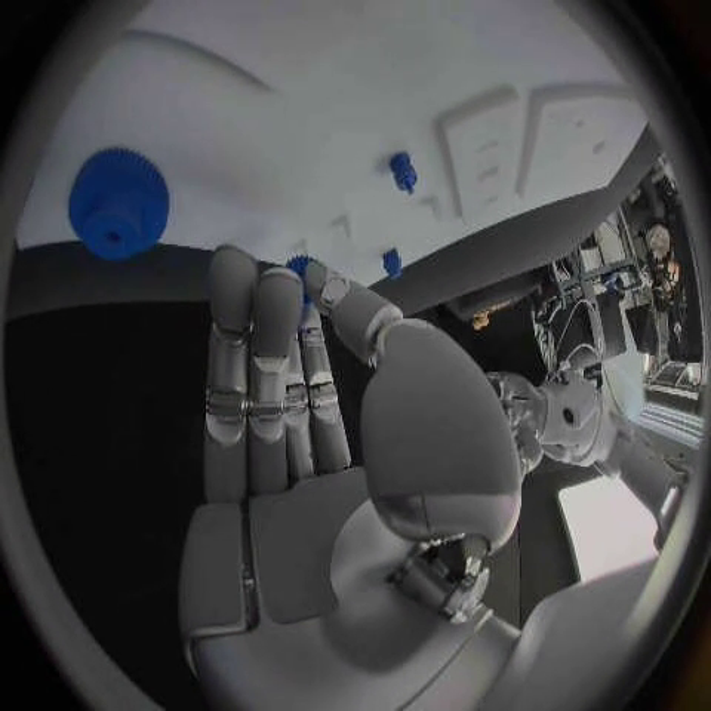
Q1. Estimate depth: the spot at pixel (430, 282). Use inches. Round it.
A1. 15 in

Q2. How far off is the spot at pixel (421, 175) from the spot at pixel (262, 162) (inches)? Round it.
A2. 4 in

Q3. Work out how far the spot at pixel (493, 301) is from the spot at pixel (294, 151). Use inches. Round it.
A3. 54 in

